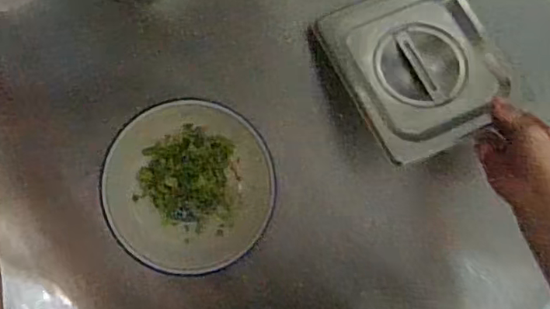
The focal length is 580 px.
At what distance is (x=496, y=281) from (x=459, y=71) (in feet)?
0.725

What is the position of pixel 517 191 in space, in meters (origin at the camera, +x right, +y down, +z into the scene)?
(0.220, 0.034, 0.527)

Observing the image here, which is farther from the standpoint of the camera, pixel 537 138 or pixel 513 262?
pixel 513 262

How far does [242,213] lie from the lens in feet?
1.843

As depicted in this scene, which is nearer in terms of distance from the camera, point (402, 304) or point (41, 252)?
point (41, 252)

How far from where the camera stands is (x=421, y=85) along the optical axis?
1.880 ft

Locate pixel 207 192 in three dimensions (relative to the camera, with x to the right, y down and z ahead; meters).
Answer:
(-0.065, 0.037, 0.555)

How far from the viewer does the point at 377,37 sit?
1.928 ft

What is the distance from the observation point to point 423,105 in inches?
22.29

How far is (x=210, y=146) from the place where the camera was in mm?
550

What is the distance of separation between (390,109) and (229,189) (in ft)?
0.578

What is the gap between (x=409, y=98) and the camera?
57.2 centimetres

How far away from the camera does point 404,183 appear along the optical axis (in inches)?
25.62

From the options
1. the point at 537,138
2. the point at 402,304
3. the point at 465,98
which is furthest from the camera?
the point at 402,304

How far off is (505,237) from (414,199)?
4.01 inches

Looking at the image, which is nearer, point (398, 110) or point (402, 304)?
point (398, 110)

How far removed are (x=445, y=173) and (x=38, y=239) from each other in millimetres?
422

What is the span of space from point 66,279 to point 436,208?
0.394 meters

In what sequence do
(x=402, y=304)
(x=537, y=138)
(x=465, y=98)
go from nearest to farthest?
(x=537, y=138) → (x=465, y=98) → (x=402, y=304)

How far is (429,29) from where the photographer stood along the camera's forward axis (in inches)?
22.88

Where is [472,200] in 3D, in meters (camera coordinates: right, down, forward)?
(0.210, 0.049, 0.615)

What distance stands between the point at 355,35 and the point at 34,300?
0.404 m

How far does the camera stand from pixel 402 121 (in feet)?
1.843
